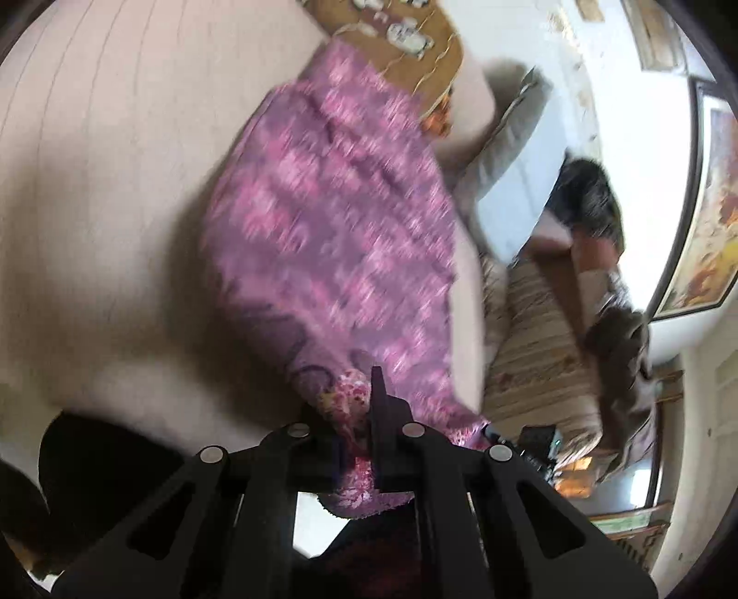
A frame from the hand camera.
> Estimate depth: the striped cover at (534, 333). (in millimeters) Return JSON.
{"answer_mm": 732}
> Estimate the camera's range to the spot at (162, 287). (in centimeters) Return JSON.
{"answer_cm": 16.2}
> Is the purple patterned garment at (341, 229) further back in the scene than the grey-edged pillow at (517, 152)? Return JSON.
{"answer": false}
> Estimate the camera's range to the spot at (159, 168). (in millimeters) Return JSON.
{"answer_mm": 156}
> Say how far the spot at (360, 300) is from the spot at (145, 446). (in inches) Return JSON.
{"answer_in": 9.3}
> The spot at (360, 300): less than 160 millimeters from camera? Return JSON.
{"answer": false}
